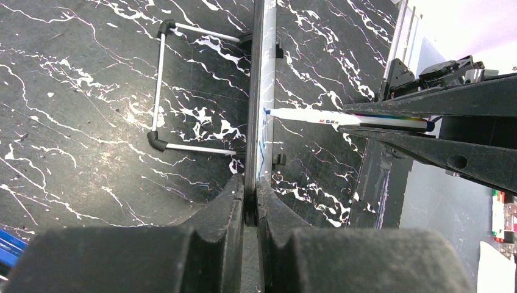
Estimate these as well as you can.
### The marker, relative to the gripper: left side or right side? Use a full sentence.
To center on the marker, the arm must translate right.

### If the hand keeps moving straight where it points, how far until the fingertips are level with the marker? (in m) A rough figure will do. Use a full sentence.
Along the tool axis, the marker sits beyond the tool tip by 0.06m.

